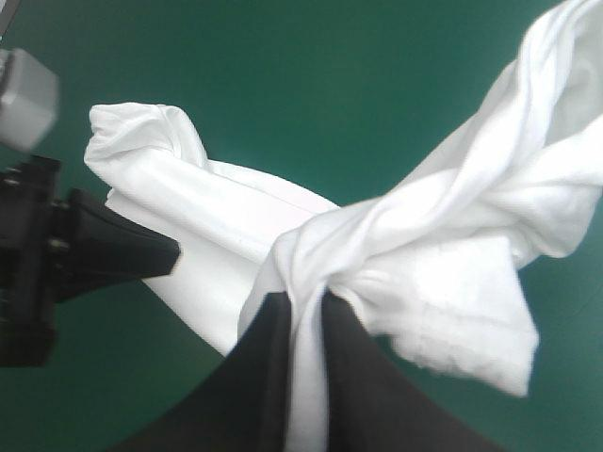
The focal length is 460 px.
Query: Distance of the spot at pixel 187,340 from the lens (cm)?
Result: 38.5 cm.
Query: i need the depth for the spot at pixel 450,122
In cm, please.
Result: 34.1 cm.
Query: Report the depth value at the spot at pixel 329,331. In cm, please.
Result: 9.7 cm.
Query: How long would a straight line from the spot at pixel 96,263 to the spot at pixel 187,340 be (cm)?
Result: 15.6 cm.
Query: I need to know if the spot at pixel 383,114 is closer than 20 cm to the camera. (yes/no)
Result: No.
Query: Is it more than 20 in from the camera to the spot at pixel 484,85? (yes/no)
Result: No.
